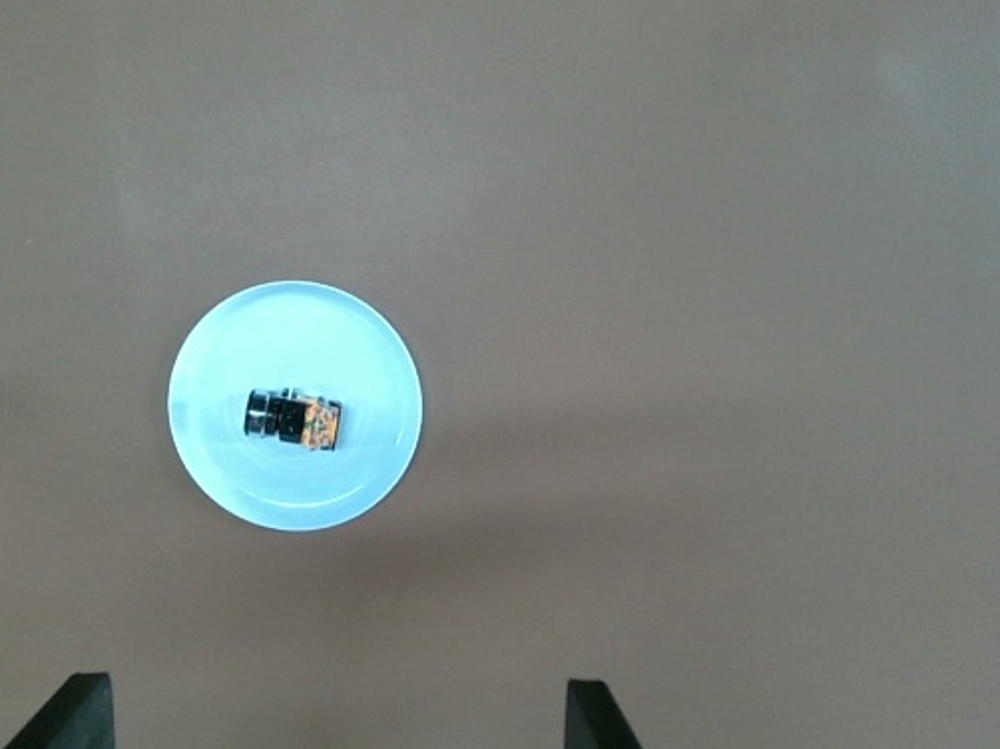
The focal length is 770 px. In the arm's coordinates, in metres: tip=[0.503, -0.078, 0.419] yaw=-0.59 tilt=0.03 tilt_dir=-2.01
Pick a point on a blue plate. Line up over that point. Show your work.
Blue plate: at (305, 335)
Where the gripper would land: (375, 417)
Offset right in the picture ≈ -0.050 m
Offset up in the picture ≈ 0.062 m
Picture right, in the arm's axes = (cos(yaw), sin(yaw)) = (cos(-0.59), sin(-0.59)) = (0.831, -0.556)
Picture up, in the arm's axes = (-sin(yaw), cos(yaw)) = (0.556, 0.831)
Move = offset right × picture right + offset up × picture up = -0.050 × (0.831, -0.556) + 0.062 × (0.556, 0.831) = (-0.007, 0.079) m
Goal = tip + move = (0.503, -0.078) + (-0.007, 0.079) = (0.496, 0.001) m
Length of the move = √((-0.007)² + 0.079²) = 0.079 m
Lined up already (within 0.02 m)? 0.079 ≥ 0.02, so no
